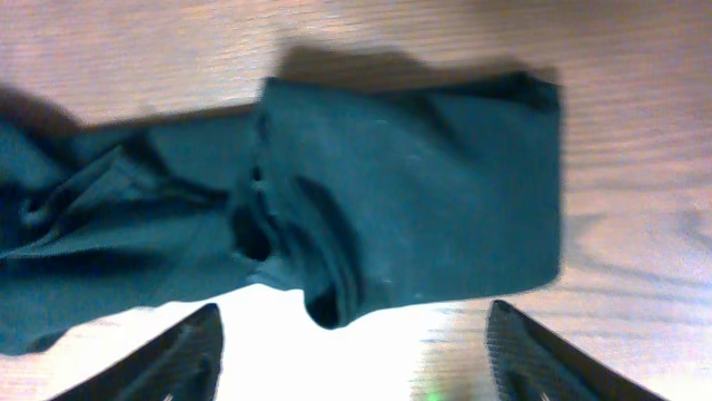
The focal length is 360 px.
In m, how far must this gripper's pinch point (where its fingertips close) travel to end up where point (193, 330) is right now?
0.039

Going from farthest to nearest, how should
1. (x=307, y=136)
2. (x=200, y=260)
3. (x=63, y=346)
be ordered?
(x=63, y=346) > (x=200, y=260) > (x=307, y=136)

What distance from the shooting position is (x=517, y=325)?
0.260 ft

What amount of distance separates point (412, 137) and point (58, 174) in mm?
208

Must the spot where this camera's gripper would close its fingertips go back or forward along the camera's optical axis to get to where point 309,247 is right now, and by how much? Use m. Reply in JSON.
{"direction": "forward", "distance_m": 0.097}

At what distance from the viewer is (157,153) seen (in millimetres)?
217

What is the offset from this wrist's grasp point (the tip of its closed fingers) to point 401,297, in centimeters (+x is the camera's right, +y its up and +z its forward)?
(2.9, -2.4, 11.9)

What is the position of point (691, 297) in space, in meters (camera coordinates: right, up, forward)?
(0.227, -0.066, 0.239)

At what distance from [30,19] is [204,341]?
24.6cm

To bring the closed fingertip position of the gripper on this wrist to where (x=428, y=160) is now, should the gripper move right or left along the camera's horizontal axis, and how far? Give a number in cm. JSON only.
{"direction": "right", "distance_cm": 3.9}

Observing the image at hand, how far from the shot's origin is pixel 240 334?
0.907 ft

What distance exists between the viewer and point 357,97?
0.181m

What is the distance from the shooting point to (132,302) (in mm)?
207

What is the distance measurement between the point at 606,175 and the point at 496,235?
8.5 cm

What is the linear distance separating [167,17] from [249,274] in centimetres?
15.5

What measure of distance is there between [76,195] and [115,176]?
0.97 inches

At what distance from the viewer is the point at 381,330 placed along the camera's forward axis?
0.266 metres

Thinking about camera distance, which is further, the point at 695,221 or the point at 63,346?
the point at 63,346

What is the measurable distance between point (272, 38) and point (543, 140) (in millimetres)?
160

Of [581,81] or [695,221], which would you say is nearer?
[581,81]

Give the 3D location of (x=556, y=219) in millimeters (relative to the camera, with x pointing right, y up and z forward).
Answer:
(114, -12, 201)

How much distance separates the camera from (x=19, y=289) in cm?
19.9

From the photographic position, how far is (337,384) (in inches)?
11.24

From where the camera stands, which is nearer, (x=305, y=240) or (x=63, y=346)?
(x=305, y=240)

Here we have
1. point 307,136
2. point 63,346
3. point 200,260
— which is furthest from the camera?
point 63,346

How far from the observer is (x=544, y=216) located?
0.199m

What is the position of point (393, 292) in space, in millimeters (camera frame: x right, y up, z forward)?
(24, -55, 213)
